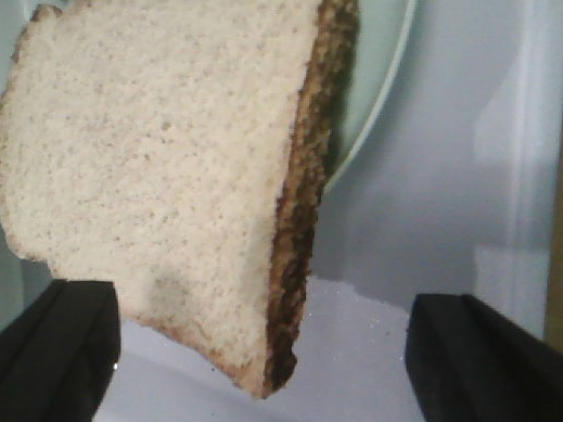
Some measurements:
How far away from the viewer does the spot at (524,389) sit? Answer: 8.0 cm
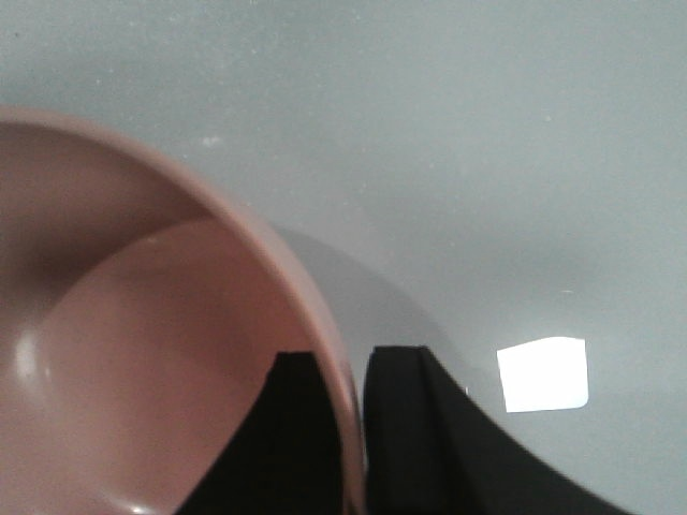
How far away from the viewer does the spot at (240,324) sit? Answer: 14.7 cm
